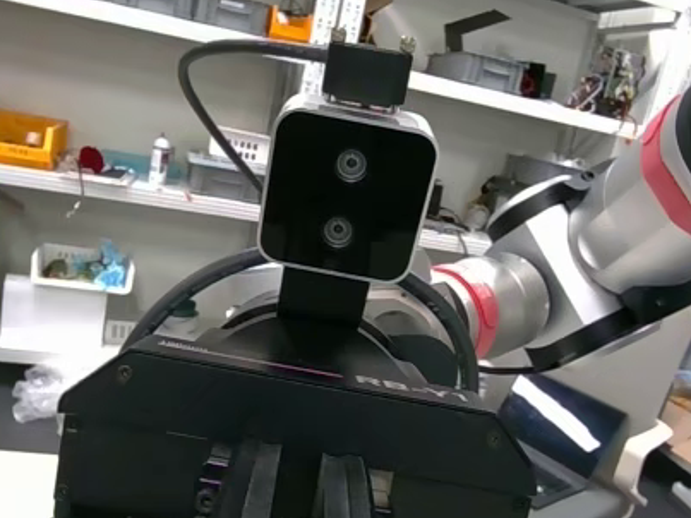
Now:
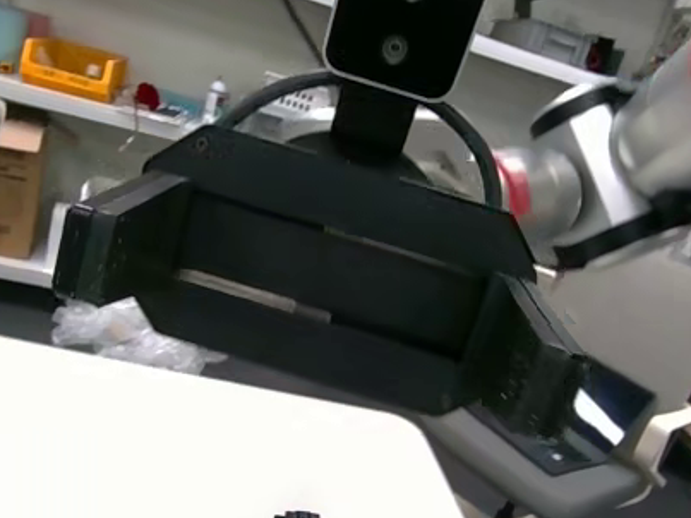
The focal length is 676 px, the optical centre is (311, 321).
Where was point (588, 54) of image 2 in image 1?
[522, 80]
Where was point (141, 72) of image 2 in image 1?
[82, 135]
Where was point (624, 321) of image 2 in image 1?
hidden
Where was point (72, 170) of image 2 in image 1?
[21, 239]
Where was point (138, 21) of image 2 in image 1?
[74, 84]
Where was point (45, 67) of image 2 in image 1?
out of view
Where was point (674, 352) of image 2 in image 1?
[640, 371]
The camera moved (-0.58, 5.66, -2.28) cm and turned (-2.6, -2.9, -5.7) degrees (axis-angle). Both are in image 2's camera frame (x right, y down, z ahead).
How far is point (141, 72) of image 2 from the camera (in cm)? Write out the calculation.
Same point in image 1: (82, 135)
Lens distortion: small
Without the rotation = (82, 135) rotated by (2.6, 2.9, 5.7) degrees = (137, 84)
Disparity in y = 84 - 72 = 12 px
Pixels from centre = 84 - 321 = -237 px
Depth = (focal length · move down - pixels from centre · move ahead) / disparity = (676 · 5.66 - (-237) · (-2.28)) / 12 = (3826.16 - 540.36) / 12 = 3285.8 / 12 = 273.8 cm
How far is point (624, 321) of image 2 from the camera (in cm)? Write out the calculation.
Same point in image 1: hidden, so can't triangulate
Depth by eye ≈ 173.5 cm
